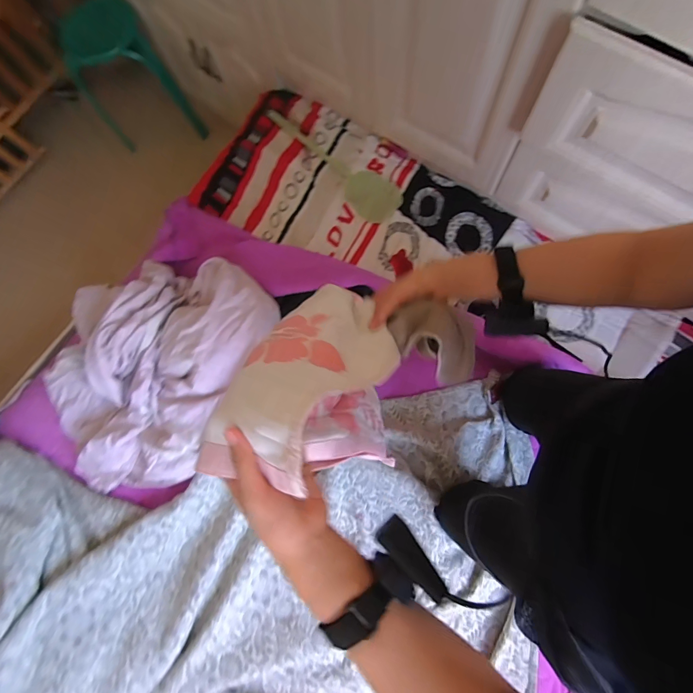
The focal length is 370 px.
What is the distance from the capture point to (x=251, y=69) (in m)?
1.069

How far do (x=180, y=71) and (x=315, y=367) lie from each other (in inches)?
57.32

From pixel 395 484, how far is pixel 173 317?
62.5cm

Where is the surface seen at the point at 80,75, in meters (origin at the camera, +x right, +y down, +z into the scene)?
(-0.939, -0.954, 1.295)

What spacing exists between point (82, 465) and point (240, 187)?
0.817 metres

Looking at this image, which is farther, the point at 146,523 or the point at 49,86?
the point at 49,86

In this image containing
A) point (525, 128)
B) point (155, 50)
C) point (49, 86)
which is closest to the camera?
point (525, 128)

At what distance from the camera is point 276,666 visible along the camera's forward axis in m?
0.763

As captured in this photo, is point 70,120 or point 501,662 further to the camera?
point 70,120

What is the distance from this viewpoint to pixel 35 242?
1678 millimetres

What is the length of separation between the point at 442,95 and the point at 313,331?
0.664m

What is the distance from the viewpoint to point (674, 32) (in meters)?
0.458

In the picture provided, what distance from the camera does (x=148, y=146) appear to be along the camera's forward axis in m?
1.573

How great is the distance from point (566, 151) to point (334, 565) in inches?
29.55

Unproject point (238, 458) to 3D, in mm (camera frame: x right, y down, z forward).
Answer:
(-90, 93, 305)

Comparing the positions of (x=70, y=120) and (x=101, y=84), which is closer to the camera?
(x=101, y=84)

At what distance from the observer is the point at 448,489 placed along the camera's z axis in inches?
33.20

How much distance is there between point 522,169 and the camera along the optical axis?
0.755 metres

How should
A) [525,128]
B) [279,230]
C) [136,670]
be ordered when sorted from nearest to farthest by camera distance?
[525,128]
[136,670]
[279,230]

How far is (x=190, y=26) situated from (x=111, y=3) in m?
0.276

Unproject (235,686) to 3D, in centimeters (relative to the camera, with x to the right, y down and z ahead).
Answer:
(-23.0, 70.5, 76.2)

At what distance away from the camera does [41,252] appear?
5.610ft

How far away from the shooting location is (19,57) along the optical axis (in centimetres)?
132.8
